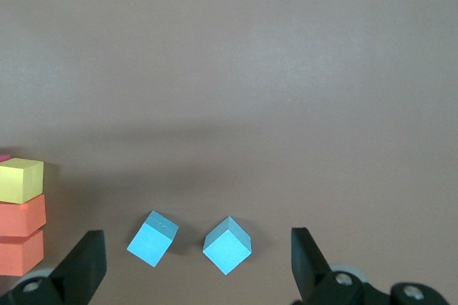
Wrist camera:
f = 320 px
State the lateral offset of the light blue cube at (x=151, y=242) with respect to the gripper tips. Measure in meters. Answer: 0.104 meters to the left.
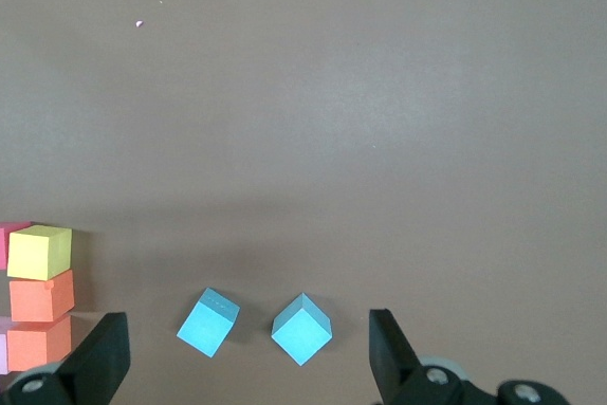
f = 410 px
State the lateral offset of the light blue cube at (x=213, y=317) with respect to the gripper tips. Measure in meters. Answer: 0.075 meters to the left.
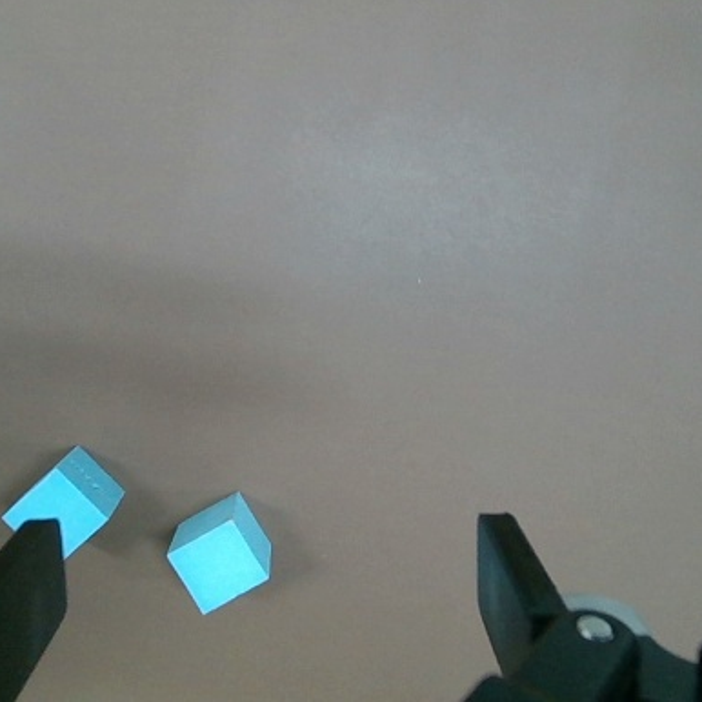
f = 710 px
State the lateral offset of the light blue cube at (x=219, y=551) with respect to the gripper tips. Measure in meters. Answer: 0.065 meters to the left.
